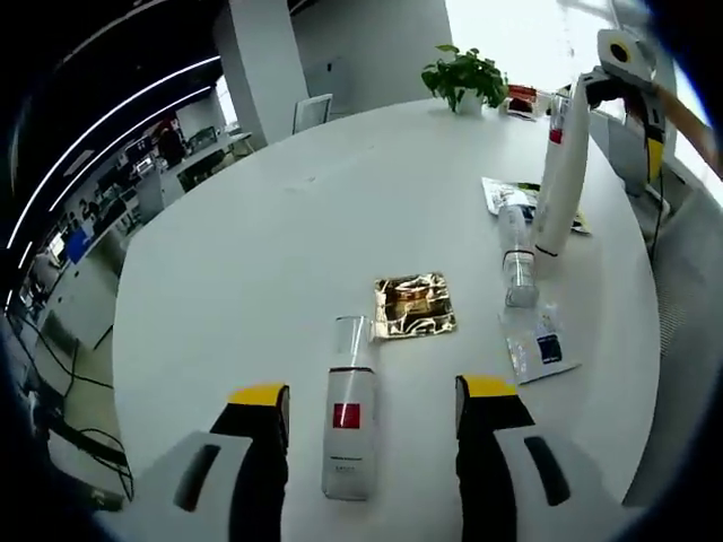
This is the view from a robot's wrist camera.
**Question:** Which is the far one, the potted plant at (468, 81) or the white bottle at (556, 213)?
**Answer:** Between the potted plant at (468, 81) and the white bottle at (556, 213), the greater distance from the camera belongs to the potted plant.

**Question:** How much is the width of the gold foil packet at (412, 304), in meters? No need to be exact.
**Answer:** To grasp the gold foil packet at (412, 304), the gripper must open about 0.06 meters.

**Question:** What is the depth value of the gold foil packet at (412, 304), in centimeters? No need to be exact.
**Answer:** From where the picture was taken, the gold foil packet at (412, 304) is about 19 centimeters away.

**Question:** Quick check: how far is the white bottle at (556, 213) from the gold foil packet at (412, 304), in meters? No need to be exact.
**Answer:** In the real scene, the white bottle at (556, 213) and the gold foil packet at (412, 304) are separated by 0.14 meters, point to point.

